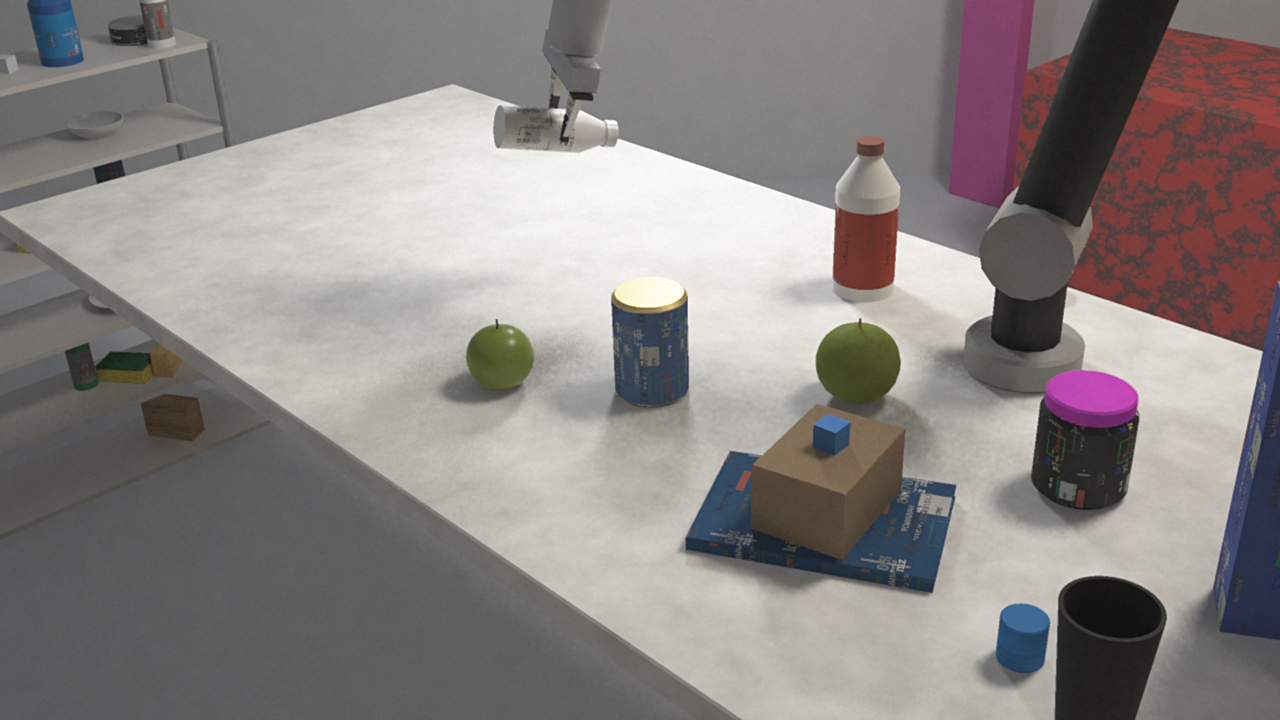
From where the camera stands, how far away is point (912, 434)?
4.195ft

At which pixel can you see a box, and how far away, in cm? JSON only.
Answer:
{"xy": [827, 484], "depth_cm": 107.4}

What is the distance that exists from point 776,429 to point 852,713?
0.383m

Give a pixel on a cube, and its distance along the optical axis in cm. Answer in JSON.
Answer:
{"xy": [831, 434], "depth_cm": 110.3}

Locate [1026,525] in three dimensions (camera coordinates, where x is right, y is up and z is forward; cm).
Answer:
(32.5, -13.9, 114.6)

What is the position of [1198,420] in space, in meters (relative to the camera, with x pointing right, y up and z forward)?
(0.526, -0.057, 1.284)

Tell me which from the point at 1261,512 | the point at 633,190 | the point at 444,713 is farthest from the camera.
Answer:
the point at 444,713

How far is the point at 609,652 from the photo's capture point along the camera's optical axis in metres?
1.054

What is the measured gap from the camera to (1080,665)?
0.868m

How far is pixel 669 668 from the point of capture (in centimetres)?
100.4

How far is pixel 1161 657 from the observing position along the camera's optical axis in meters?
0.998

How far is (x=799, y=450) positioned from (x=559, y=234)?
0.687 m

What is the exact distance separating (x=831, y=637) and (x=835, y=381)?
1.092ft

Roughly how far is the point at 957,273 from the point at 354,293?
0.701m

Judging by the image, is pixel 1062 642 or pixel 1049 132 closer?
pixel 1062 642

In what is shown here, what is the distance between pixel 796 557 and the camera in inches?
43.24

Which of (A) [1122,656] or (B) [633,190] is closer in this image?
(A) [1122,656]

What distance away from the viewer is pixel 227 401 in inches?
113.11

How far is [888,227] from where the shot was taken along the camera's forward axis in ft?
4.888
